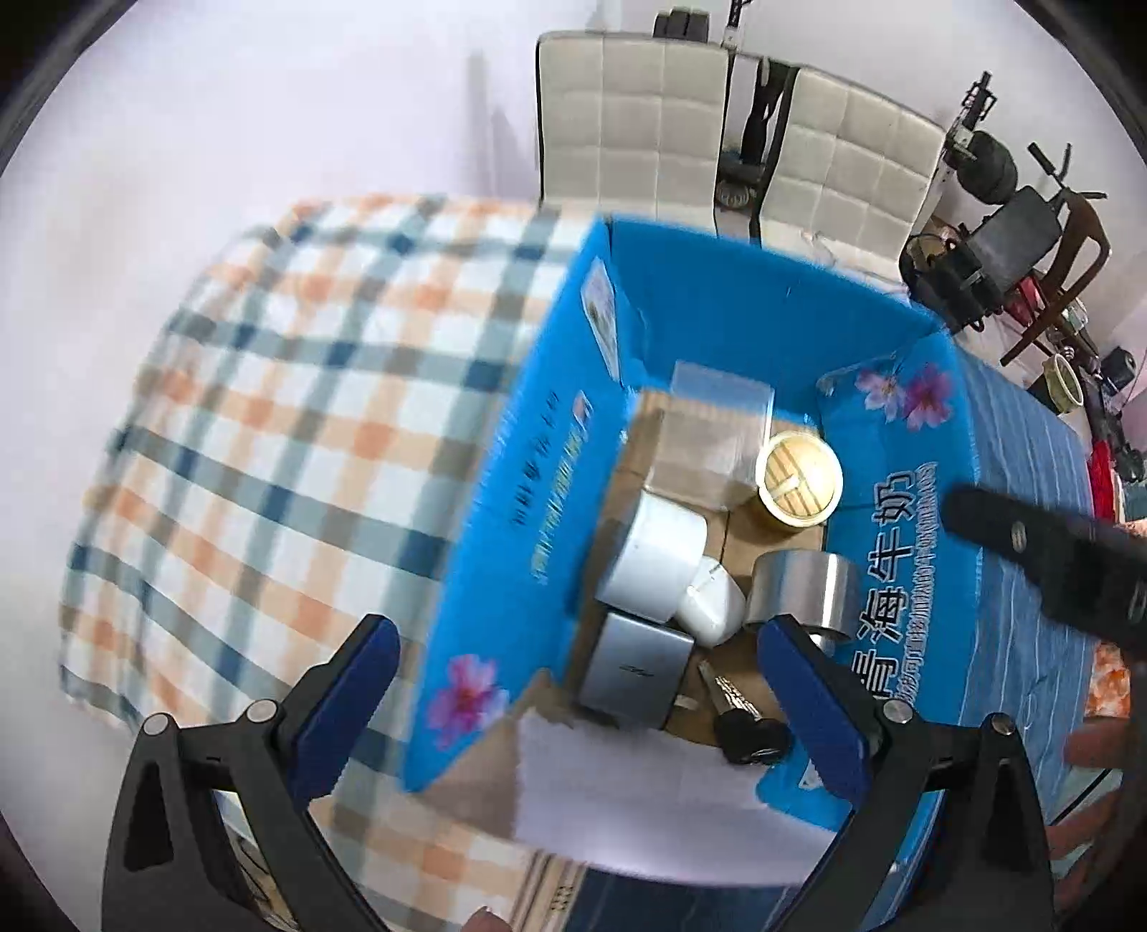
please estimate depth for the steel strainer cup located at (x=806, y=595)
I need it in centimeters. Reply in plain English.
Along the camera's viewing axis, the steel strainer cup located at (x=806, y=595) is 21.9cm out.
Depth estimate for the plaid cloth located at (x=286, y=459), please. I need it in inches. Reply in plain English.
The distance from the camera to the plaid cloth located at (x=286, y=459) is 12.8in.
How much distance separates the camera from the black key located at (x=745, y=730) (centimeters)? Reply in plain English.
Seen from the camera, the black key located at (x=745, y=730) lies at a depth of 22.9cm.
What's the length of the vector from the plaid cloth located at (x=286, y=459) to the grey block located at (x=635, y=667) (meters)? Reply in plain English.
The direct distance between the plaid cloth located at (x=286, y=459) and the grey block located at (x=635, y=667) works out to 0.326m.
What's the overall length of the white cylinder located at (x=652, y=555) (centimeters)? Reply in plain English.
The overall length of the white cylinder located at (x=652, y=555) works out to 6.4cm.
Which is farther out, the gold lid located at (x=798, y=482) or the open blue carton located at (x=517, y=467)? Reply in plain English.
Measured from the camera, the farther of the gold lid located at (x=798, y=482) and the open blue carton located at (x=517, y=467) is the gold lid.
